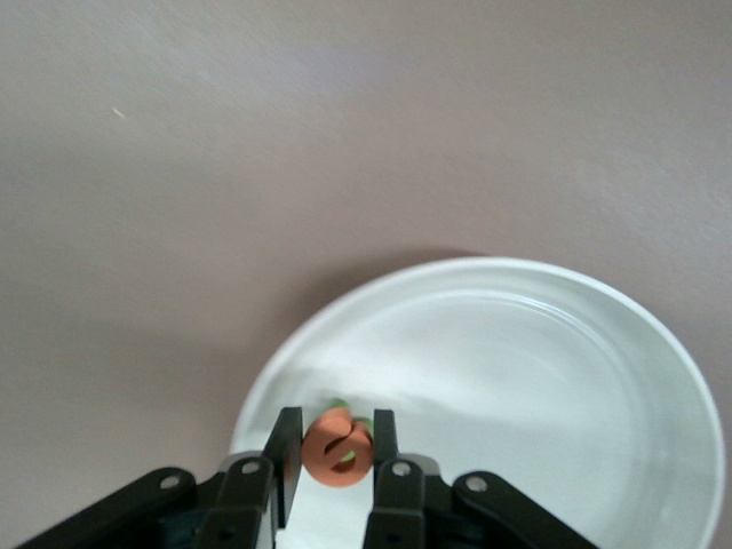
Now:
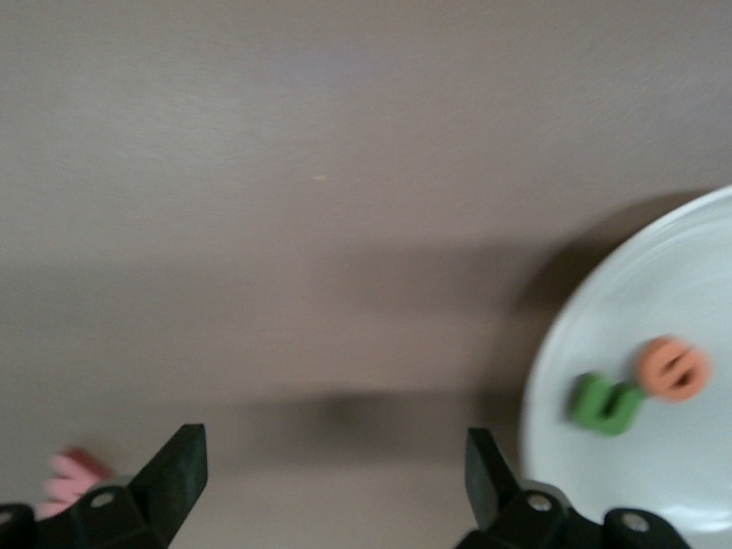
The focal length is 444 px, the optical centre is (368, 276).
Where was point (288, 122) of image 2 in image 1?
[102, 44]
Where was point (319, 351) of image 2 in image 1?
[76, 293]
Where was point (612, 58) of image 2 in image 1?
[444, 101]
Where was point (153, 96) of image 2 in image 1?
out of view
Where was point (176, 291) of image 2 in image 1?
out of view
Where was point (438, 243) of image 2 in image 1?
[226, 223]
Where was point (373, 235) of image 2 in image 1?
[162, 193]
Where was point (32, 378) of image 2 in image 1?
out of view
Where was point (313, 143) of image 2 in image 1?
[124, 76]
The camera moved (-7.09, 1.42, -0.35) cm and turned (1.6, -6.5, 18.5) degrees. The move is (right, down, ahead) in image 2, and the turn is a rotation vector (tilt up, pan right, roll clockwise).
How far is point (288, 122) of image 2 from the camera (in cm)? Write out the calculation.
Match in image 1: (102, 44)
Lens distortion: small
With the camera's turn undone = (102, 44) rotated by (-1.6, 6.5, -18.5) degrees = (116, 155)
Disparity in x = 116 − 288 = -172 px
Pixels from centre = 116 − 368 = -252 px
Depth = (focal length × move right − pixels from centre × move ahead) ÷ disparity = (444 × (-7.09) − (-252) × (-0.35)) ÷ (-172) = (-3147.96 − 88.2) ÷ (-172) = -3236.16 ÷ (-172) = 18.8 cm
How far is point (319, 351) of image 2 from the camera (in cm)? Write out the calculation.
Match in image 1: (76, 293)
Lens distortion: small
With the camera's turn undone = (76, 293) rotated by (-1.6, 6.5, -18.5) degrees = (162, 383)
Disparity in x = 162 − 319 = -157 px
Pixels from centre = 162 − 368 = -206 px
Depth = (focal length × move right − pixels from centre × move ahead) ÷ disparity = (444 × (-7.09) − (-206) × (-0.35)) ÷ (-157) = (-3147.96 − 72.1) ÷ (-157) = -3220.06 ÷ (-157) = 20.5 cm
